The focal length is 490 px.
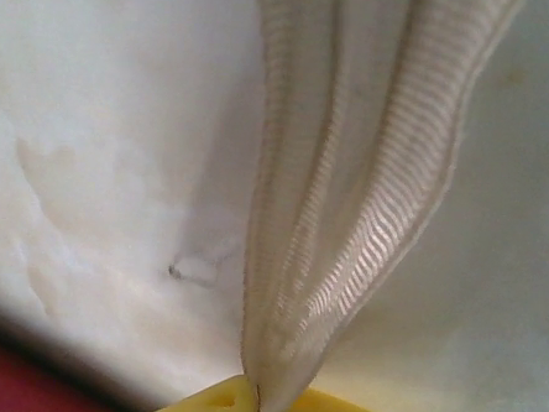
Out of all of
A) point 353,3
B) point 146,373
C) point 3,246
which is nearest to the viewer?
point 353,3

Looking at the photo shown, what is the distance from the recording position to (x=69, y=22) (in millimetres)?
49

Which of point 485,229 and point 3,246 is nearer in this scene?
point 485,229

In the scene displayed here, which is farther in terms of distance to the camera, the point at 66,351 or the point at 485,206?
the point at 66,351

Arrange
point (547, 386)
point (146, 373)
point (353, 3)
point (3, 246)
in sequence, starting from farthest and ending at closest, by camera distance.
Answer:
point (146, 373) → point (3, 246) → point (547, 386) → point (353, 3)

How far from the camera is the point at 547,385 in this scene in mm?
65

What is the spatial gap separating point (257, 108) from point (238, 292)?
0.035 meters

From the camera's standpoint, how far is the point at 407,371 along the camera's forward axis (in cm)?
7.5

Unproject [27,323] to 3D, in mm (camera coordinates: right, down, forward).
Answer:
(-63, 30, 121)

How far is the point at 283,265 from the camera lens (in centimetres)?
6.4

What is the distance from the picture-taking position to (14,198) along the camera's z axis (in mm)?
78

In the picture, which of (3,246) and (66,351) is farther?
(66,351)

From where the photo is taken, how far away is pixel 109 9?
0.153 ft

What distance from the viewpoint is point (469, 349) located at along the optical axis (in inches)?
2.58

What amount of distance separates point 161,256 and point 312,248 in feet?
0.088

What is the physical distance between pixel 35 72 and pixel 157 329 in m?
0.056

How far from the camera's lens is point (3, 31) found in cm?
5.3

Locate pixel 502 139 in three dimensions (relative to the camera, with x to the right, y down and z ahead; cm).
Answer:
(2.0, -0.6, 4.3)

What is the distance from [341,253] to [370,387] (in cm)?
3.5

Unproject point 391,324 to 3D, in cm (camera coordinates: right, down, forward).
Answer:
(1.6, 1.6, 6.7)

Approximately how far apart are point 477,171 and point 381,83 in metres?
0.012

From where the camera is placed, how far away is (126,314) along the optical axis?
3.76 inches
